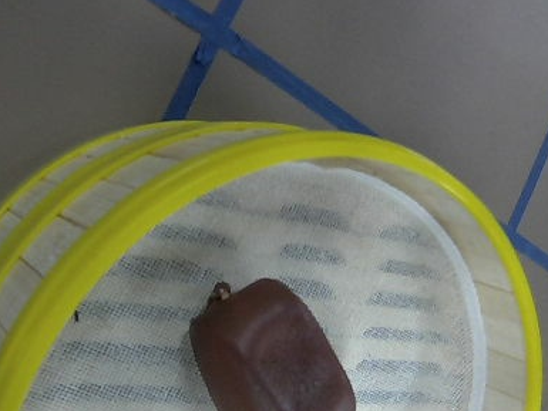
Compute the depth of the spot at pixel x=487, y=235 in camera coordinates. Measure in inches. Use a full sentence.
In this image, the depth of the spot at pixel x=487, y=235 is roughly 10.1 in.
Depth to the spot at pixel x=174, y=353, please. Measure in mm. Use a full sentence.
Looking through the camera, the spot at pixel x=174, y=353 is about 221 mm away.
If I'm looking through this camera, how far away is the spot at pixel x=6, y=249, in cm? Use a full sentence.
The spot at pixel x=6, y=249 has a depth from the camera of 21.4 cm.
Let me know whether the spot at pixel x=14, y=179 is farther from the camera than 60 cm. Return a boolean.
False
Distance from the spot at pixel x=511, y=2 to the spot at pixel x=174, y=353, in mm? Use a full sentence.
The 3D distance between the spot at pixel x=174, y=353 and the spot at pixel x=511, y=2 comes to 311 mm.
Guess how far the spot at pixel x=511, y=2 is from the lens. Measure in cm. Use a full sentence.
From the lens, the spot at pixel x=511, y=2 is about 40.9 cm away.
